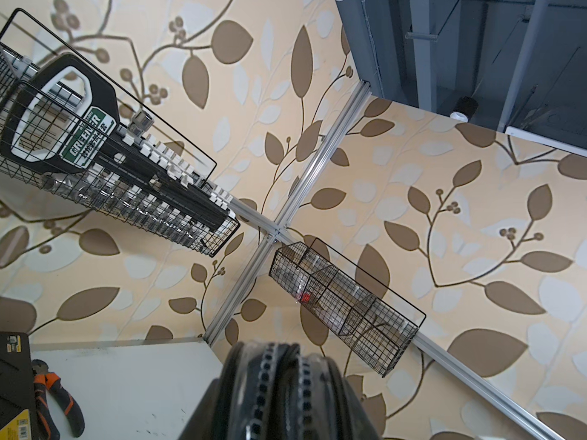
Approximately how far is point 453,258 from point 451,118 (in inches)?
14.70

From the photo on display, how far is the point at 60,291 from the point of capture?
1.711 ft

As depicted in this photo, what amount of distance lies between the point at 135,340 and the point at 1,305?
306 millimetres

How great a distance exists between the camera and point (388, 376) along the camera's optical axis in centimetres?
70.1

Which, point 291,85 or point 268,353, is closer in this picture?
point 268,353

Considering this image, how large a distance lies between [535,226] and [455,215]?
0.156m

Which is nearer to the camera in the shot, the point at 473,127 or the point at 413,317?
the point at 413,317

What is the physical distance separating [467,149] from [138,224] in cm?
80.2

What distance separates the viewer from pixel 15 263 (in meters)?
0.449

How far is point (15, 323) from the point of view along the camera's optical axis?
48.4cm

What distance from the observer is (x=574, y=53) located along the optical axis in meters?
2.591

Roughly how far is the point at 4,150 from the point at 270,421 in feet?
1.278

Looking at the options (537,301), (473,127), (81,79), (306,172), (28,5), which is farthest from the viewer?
(306,172)

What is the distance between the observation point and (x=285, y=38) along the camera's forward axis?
0.670 metres

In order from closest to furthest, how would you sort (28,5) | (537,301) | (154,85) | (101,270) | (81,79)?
(81,79) → (28,5) → (154,85) → (101,270) → (537,301)

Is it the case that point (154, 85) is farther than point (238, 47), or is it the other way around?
point (238, 47)

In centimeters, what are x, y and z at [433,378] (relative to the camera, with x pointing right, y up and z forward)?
(32.2, -34.5, 66.1)

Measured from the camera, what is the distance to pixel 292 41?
69.0cm

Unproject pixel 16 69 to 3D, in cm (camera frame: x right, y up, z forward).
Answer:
(-32.7, 16.6, 32.8)

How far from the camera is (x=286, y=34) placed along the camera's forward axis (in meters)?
0.666

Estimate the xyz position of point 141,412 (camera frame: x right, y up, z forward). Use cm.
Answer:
(-29.4, -34.9, 52.2)

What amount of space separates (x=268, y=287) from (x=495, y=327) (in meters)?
0.598

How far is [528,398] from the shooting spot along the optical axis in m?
0.584
